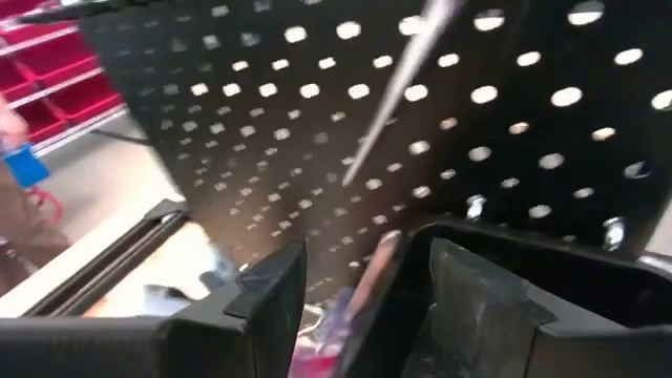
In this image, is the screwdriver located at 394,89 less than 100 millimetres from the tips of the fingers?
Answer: Yep.
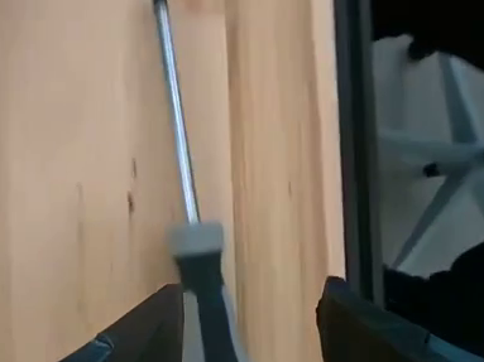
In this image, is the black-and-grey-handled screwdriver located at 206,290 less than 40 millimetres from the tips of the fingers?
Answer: Nope.
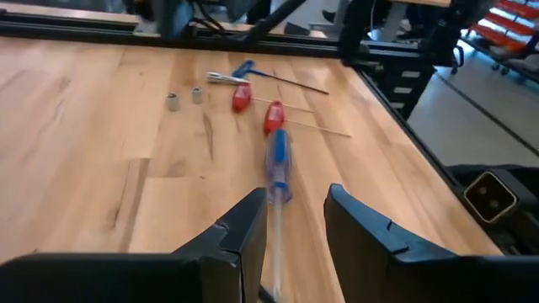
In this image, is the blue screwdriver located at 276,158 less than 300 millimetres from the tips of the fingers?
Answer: Yep.
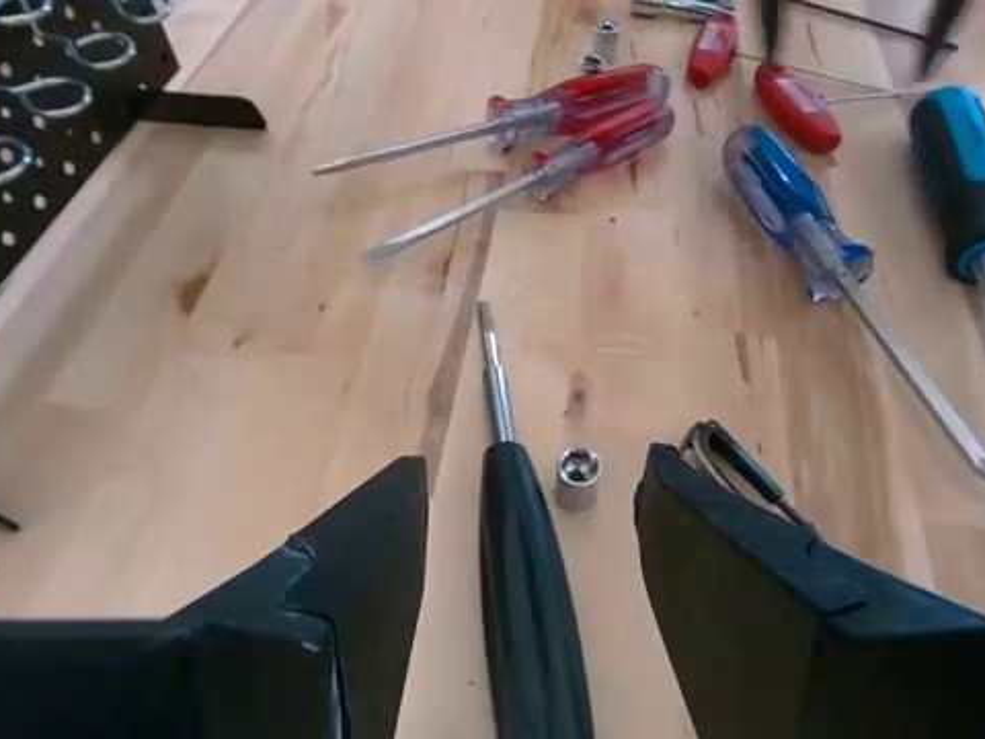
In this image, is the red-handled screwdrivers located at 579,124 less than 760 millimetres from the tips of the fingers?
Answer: Yep.
